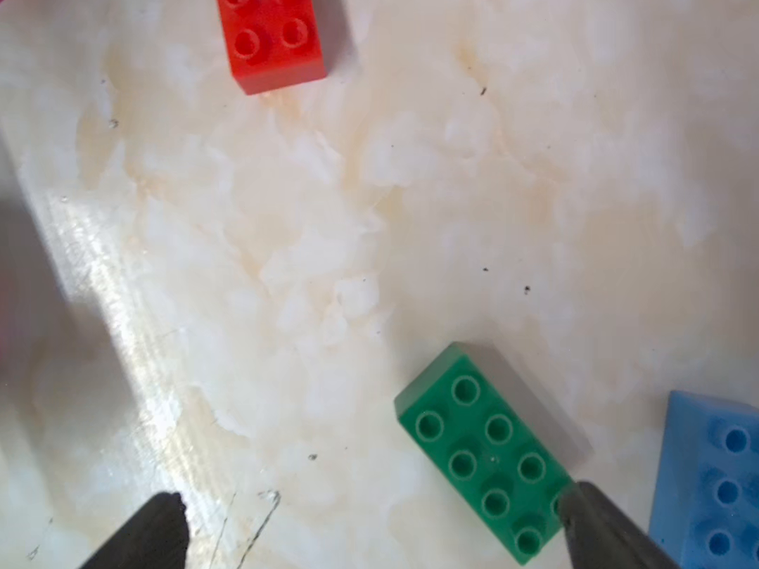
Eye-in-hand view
Suppose the red two-by-two brick at 266,12 is rotated so it points at the green brick at 454,413. Does it then point left or right in the camera's view?
Answer:
Right.
Zoomed in at the bottom of this image and scrolling up, which of the green brick at 454,413 or the red two-by-two brick at 266,12 comes into view first?
Answer:
The green brick.
A person stands across from the camera looking straight at it. To that person, is the red two-by-two brick at 266,12 on the left or right side of the green brick at 454,413?
Answer:
Right.
